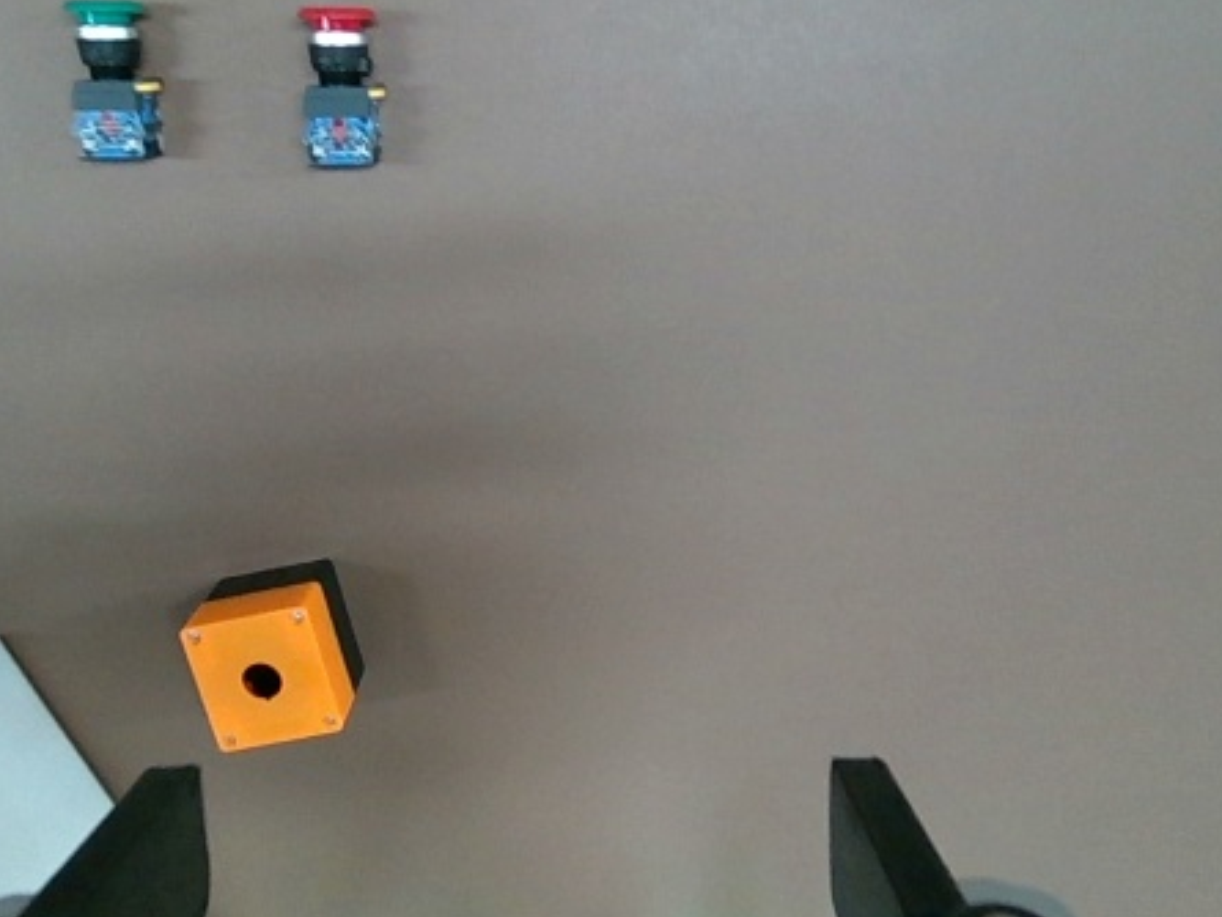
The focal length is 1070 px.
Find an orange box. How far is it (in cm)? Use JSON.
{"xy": [273, 657], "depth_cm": 57.8}
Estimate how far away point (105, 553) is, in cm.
63.2
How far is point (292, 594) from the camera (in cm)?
59.4
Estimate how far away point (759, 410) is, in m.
0.608
